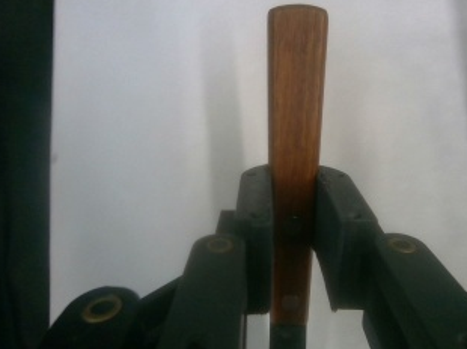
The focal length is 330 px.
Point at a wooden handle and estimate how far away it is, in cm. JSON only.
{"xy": [297, 23], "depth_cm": 7.6}
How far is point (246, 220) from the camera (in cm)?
7.2
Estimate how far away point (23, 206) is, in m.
0.154
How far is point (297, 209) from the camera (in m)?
0.089
